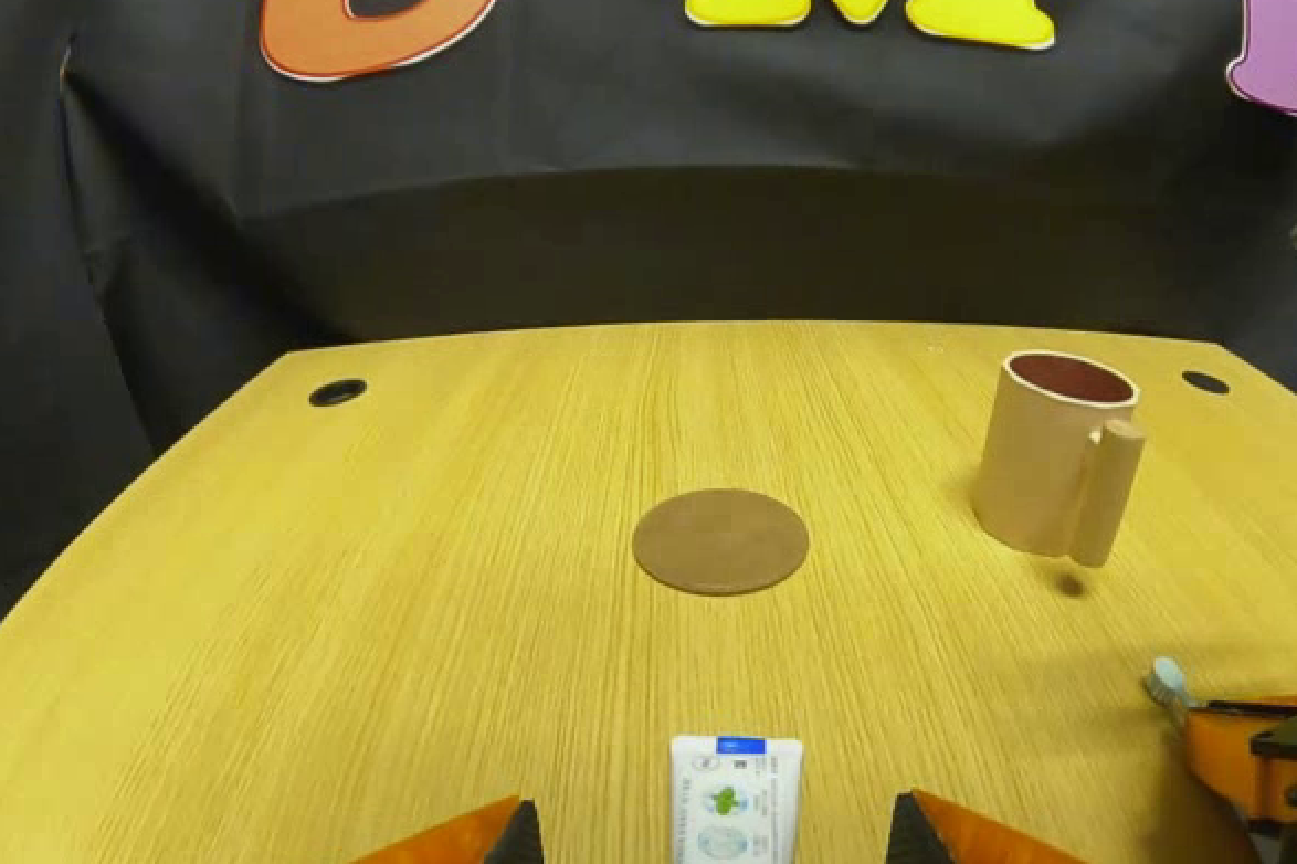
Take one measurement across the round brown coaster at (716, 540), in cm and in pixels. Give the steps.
True size ≈ 8.5 cm
Edges: (633, 541), (807, 541)
Apparent size = 807 − 633 = 174 px
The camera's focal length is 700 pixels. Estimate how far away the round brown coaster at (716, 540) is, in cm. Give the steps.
Distance = focal length × true size ÷ apparent size = 700 × 8.5 ÷ 174 = 34.2 cm
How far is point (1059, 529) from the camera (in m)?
0.317
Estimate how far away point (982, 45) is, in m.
0.470
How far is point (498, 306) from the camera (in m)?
0.602
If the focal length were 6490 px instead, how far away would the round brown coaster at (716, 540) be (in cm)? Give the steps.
Distance = focal length × true size ÷ apparent size = 6490 × 8.5 ÷ 174 = 317.0 cm
